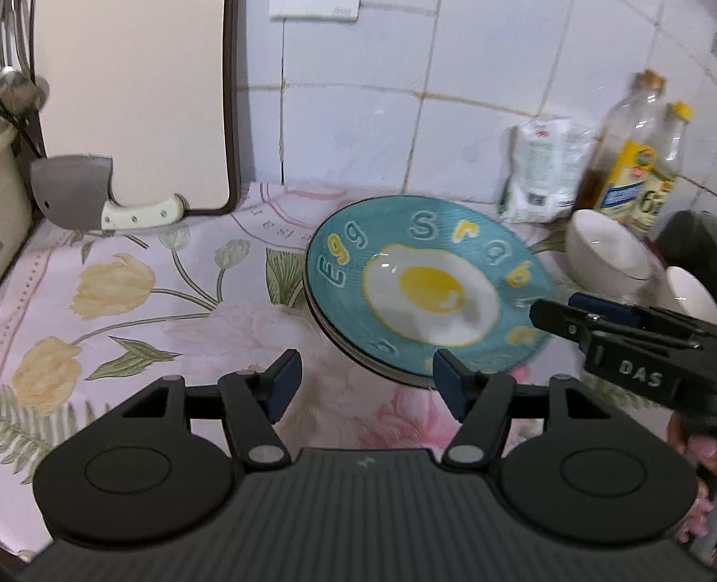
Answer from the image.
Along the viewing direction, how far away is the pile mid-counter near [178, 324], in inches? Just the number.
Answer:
9.9
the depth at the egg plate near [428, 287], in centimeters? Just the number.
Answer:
27.4
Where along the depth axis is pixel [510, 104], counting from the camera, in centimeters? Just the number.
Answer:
32.3
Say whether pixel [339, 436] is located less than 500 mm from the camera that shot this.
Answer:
Yes.
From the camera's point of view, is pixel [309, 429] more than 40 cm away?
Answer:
No.
